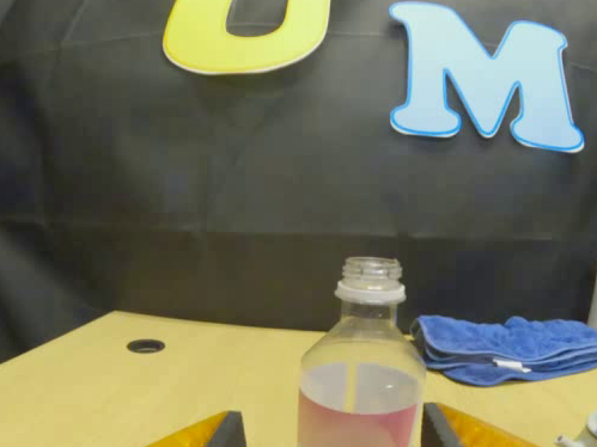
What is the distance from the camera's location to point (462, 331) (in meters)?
0.522

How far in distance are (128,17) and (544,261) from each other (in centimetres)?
99.8

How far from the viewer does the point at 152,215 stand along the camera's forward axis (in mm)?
628

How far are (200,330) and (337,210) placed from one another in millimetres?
322

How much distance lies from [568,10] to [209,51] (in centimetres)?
80.1

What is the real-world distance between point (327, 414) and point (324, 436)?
0.015 meters

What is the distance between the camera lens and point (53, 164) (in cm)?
64.2

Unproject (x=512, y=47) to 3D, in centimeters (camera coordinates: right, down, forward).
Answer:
(40.6, -39.9, 58.5)

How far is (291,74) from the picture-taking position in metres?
0.623

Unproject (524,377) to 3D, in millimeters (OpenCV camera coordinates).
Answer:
(300, 230, 406)

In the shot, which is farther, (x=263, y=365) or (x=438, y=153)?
(x=438, y=153)

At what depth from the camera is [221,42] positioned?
630mm

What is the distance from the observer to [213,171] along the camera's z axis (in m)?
0.624

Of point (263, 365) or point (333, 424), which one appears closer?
point (333, 424)

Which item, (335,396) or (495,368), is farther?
(495,368)

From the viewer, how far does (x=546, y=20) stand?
583 millimetres

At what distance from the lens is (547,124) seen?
0.577 metres

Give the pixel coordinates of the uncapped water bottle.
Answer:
(357, 440)
